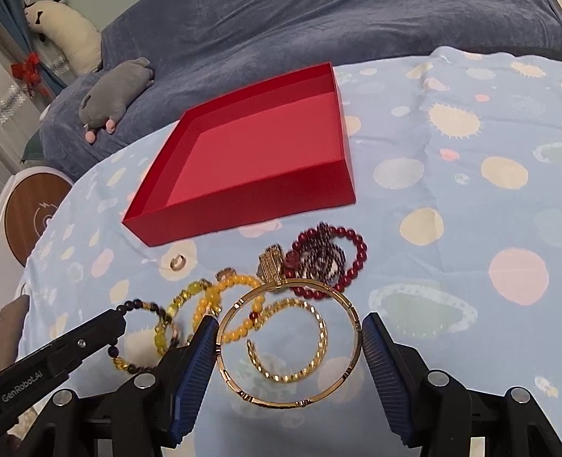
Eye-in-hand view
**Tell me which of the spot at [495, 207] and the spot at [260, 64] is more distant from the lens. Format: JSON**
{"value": "spot at [260, 64]"}

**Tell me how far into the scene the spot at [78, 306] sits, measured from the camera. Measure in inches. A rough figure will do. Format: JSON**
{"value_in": 13}

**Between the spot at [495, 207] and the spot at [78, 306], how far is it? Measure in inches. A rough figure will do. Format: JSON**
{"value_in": 19}

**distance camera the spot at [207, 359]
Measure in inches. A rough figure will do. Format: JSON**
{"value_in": 4}

